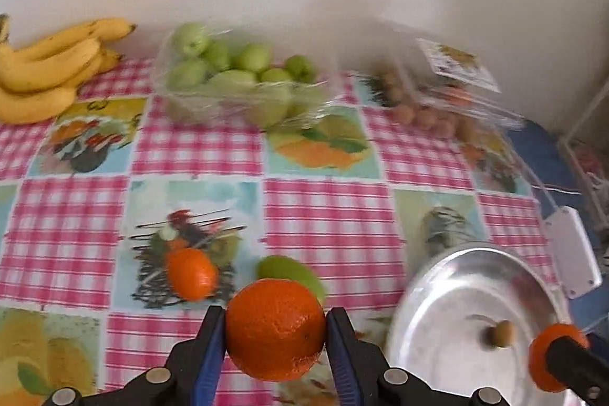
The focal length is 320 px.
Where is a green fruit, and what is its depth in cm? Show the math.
Pixel: (274, 266)
Edges: (259, 261), (323, 288)
Apparent size = √((323 - 259)² + (288 - 261)²) = 69 px
Physical size ≈ 5.0 cm
Distance = focal length · physical size / apparent size = 320 · 5.0 / 69 = 23.2 cm
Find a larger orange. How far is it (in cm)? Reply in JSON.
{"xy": [274, 318], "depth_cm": 10.9}
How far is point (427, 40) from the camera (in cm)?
32.7
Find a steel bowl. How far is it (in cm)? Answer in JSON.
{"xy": [472, 287], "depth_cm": 26.7}
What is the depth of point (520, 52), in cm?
35.1
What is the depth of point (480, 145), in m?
0.38
